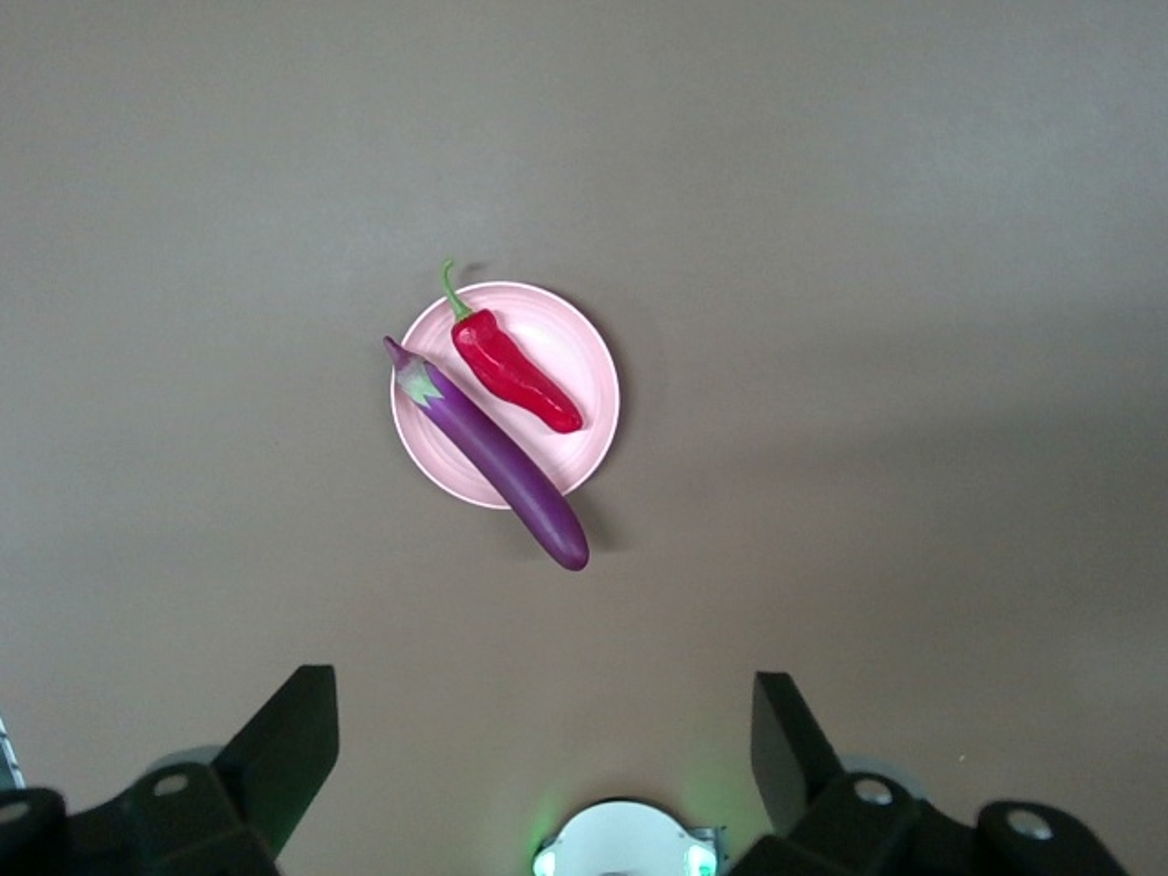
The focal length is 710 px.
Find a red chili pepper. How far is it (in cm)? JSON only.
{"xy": [497, 360], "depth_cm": 58.4}
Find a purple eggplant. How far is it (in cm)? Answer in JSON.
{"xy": [493, 451], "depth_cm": 58.9}
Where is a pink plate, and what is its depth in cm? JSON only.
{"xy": [550, 329], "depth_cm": 60.8}
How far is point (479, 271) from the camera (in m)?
0.608
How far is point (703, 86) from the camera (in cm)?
56.2
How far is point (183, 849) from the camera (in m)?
0.085
